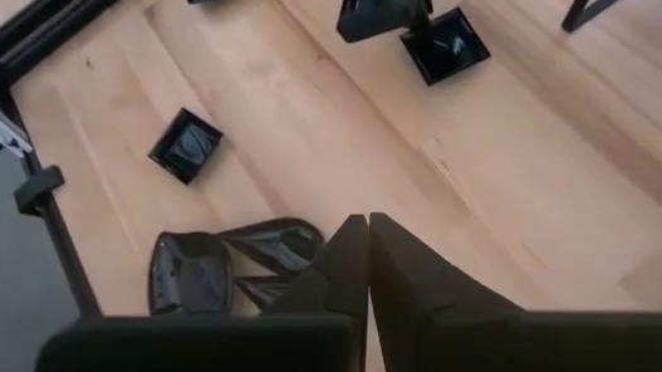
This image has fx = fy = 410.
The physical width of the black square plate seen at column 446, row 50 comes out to 6.1cm.
